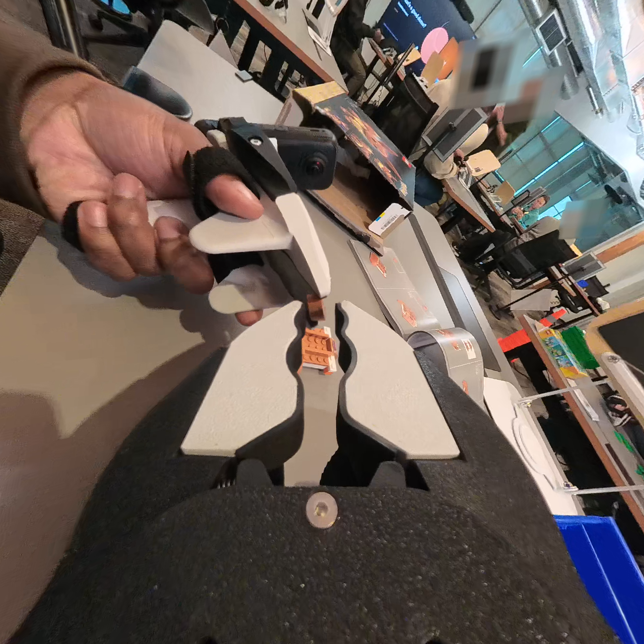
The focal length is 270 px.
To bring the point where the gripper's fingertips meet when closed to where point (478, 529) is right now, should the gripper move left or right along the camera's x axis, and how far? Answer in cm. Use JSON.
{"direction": "right", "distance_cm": 2.8}

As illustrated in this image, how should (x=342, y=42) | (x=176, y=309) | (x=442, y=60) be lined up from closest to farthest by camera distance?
(x=176, y=309), (x=442, y=60), (x=342, y=42)

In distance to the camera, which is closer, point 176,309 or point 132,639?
point 132,639

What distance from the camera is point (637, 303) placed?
42.9cm

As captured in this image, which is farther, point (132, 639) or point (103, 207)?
point (103, 207)

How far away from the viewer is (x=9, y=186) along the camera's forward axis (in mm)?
153

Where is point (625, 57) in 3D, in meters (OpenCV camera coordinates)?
(4.194, -3.660, 3.739)

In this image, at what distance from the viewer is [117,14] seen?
1691 millimetres

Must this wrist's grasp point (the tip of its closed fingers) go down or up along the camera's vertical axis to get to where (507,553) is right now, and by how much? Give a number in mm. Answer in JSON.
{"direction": "down", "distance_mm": 47}

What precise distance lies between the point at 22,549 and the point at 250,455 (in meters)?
0.143

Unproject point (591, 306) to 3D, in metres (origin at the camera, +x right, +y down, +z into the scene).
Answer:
(4.027, -0.238, 4.037)

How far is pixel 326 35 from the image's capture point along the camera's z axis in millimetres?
1705

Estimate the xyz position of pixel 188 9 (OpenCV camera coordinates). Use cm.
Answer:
(-15.5, -36.0, 31.2)

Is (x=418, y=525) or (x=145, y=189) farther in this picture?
(x=145, y=189)

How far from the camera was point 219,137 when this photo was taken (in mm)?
175

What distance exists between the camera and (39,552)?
12.0 centimetres

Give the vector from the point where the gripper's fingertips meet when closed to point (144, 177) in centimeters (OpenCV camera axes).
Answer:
(-10.5, -7.7, 1.7)

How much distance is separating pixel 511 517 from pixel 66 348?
0.218 m

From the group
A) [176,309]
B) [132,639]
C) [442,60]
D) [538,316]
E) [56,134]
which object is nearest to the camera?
[132,639]

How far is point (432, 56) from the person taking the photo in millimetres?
2880

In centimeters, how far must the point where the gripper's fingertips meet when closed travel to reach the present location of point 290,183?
6.6

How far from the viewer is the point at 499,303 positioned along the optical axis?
4.045m

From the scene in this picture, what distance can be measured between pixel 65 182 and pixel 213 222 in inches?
3.69

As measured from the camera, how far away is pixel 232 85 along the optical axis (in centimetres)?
46.0

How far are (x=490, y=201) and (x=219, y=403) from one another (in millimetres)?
5305

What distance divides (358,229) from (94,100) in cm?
33.9

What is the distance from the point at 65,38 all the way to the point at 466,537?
1.728 feet
